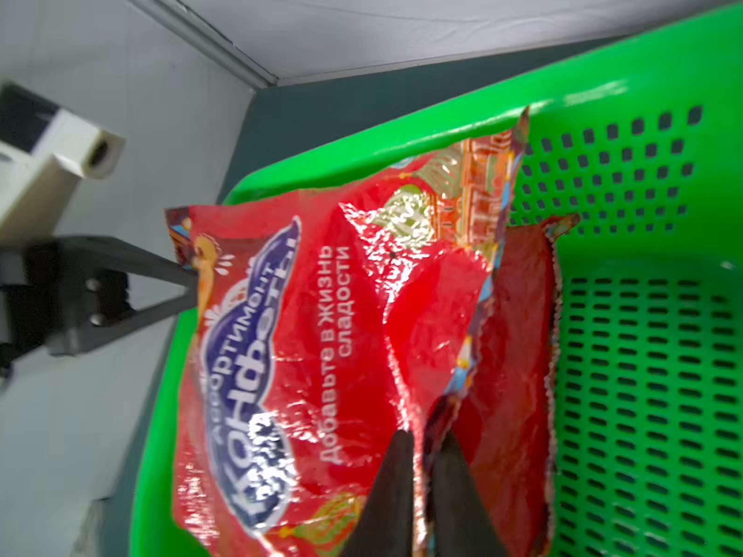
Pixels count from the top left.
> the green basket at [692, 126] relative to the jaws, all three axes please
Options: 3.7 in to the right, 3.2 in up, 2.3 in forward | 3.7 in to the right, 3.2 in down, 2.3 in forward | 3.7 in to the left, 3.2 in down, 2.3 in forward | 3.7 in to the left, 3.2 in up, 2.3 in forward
3.7 in to the right, 3.2 in up, 2.3 in forward
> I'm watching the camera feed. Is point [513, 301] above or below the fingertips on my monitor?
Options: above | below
above
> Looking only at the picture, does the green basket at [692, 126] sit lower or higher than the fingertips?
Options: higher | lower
higher
